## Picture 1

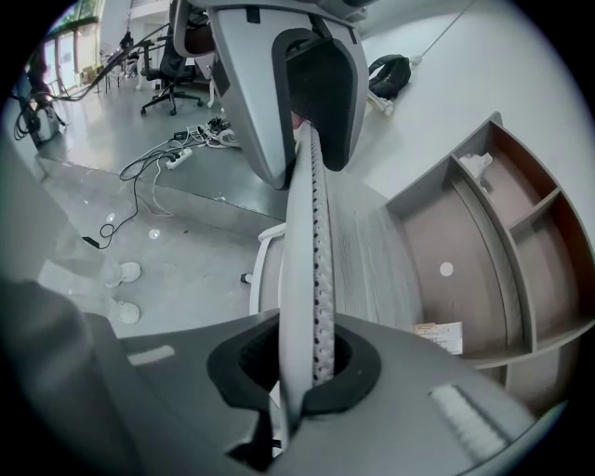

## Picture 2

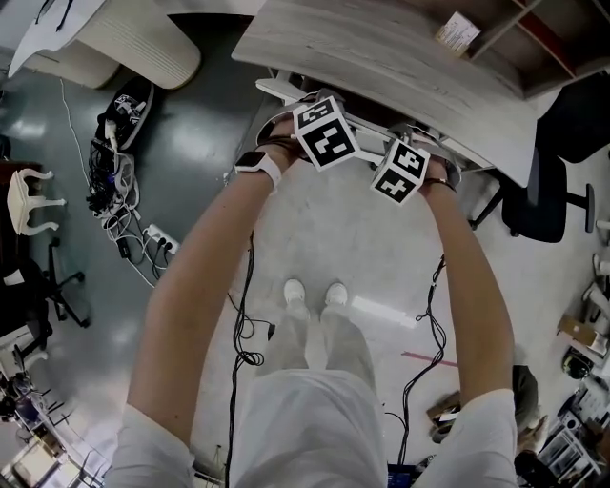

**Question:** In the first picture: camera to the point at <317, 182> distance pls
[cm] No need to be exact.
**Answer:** 8 centimeters

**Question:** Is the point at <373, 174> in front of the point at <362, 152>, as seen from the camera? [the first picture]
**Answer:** yes

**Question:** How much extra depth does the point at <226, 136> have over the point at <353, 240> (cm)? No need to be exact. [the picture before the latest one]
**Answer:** 49 centimeters

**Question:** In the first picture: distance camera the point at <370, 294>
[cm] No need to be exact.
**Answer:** 29 centimeters

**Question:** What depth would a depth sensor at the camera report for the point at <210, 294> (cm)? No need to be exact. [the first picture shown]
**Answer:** 71 centimeters

